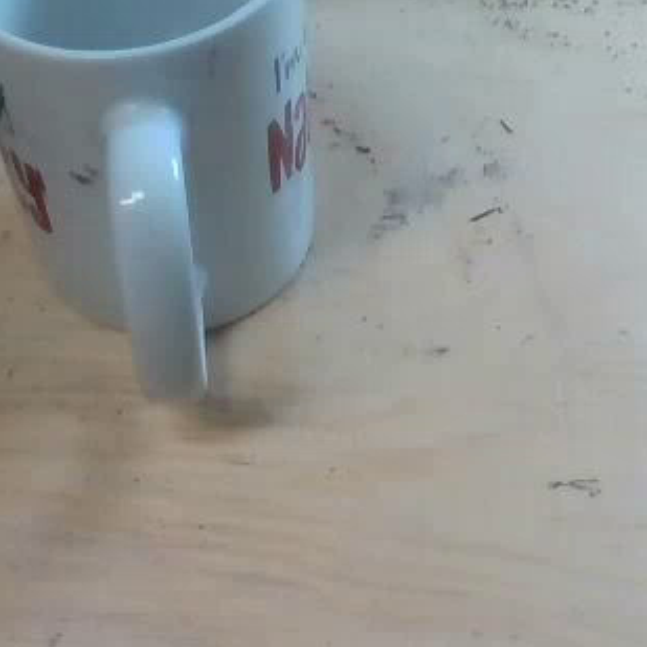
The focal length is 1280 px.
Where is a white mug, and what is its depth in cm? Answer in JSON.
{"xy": [141, 124], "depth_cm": 27.4}
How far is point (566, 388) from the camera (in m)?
0.328
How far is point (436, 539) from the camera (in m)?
0.304
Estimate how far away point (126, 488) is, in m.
0.318
